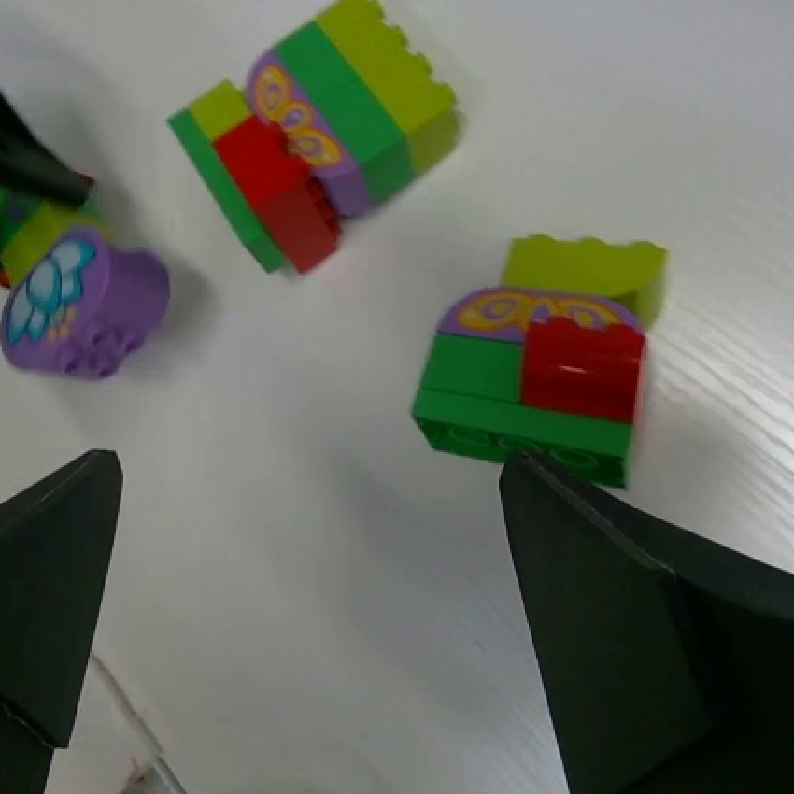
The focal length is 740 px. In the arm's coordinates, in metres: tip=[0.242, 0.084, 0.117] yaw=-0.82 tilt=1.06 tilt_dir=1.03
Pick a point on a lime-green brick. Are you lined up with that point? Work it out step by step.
Lime-green brick: at (198, 148)
Where the gripper would land if lowered straight down: (476, 471)
Gap right in the image: about -0.085 m
Gap up in the image: about 0.119 m
Image right, in the arm's axes = (cos(yaw), sin(yaw)) = (cos(-0.82), sin(-0.82)) = (0.682, -0.731)
Image up, in the arm's axes = (-sin(yaw), cos(yaw)) = (0.731, 0.682)
Move = gap right * image right + gap up * image up = -0.085 * (0.682, -0.731) + 0.119 * (0.731, 0.682) = (0.029, 0.143) m
New position = tip + move = (0.242, 0.084) + (0.029, 0.143) = (0.271, 0.227) m
Length of the move = sqrt(0.029^2 + 0.143^2) = 0.146 m
Lined up (within 0.02 m)? 0.146 >= 0.02, so no
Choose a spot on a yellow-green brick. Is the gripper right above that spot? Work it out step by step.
Yellow-green brick: at (423, 105)
Where the gripper would land if lowered straight down: (476, 471)
Gap right in the image: about -0.004 m
Gap up in the image: about 0.126 m
Image right, in the arm's axes = (cos(yaw), sin(yaw)) = (cos(-0.82), sin(-0.82)) = (0.682, -0.731)
Image up, in the arm's axes = (-sin(yaw), cos(yaw)) = (0.731, 0.682)
Move = gap right * image right + gap up * image up = -0.004 * (0.682, -0.731) + 0.126 * (0.731, 0.682) = (0.089, 0.089) m
New position = tip + move = (0.242, 0.084) + (0.089, 0.089) = (0.331, 0.173) m
Length of the move = sqrt(0.089^2 + 0.089^2) = 0.126 m
Lined up (within 0.02 m)? 0.126 >= 0.02, so no
